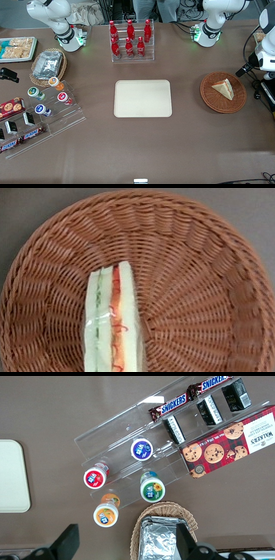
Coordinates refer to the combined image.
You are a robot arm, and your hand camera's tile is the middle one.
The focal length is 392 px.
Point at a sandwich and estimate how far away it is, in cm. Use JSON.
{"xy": [115, 333], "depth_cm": 37.1}
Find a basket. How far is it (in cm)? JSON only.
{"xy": [213, 317], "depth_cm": 43.6}
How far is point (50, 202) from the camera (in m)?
0.447
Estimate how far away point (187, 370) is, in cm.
44.8
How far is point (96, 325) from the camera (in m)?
0.380
